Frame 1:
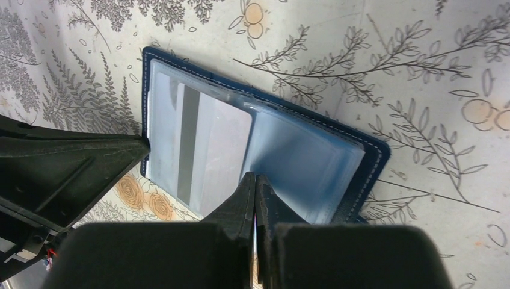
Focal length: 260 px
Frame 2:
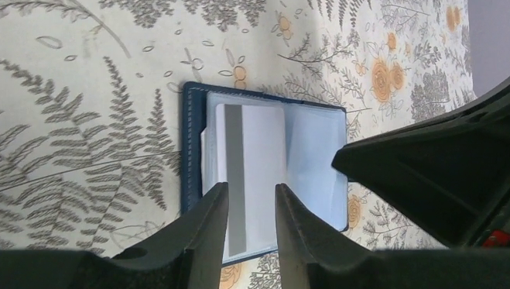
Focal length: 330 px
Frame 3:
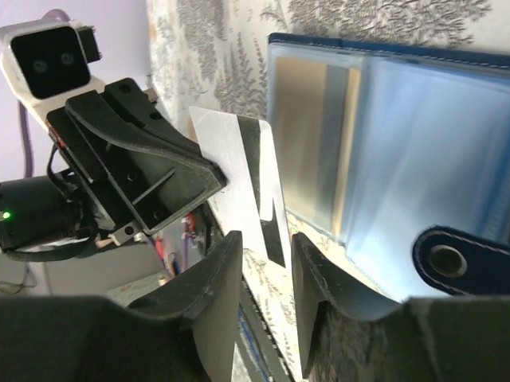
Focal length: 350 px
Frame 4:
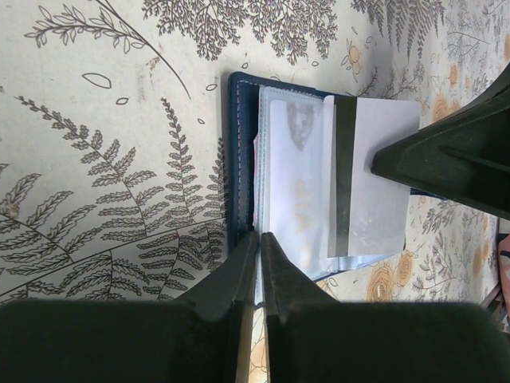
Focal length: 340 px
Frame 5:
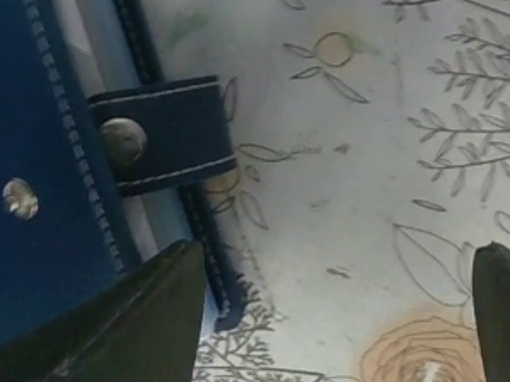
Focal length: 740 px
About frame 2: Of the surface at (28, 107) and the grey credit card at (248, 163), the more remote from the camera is the grey credit card at (248, 163).
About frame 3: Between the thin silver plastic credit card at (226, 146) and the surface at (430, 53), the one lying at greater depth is the thin silver plastic credit card at (226, 146).
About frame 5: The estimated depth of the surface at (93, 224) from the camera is 15.0 cm.
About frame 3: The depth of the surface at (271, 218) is 16.5 cm.
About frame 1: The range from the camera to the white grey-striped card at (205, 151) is 16.9 cm.
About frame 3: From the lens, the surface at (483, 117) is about 9.8 cm away.
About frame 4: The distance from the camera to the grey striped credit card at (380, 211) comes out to 19.3 cm.
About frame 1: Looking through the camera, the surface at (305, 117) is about 13.3 cm away.
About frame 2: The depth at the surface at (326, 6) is 27.9 cm.
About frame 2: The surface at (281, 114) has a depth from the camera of 21.8 cm.
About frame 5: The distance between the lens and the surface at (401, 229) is 17.5 cm.
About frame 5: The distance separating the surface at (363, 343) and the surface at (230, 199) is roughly 5.0 cm.
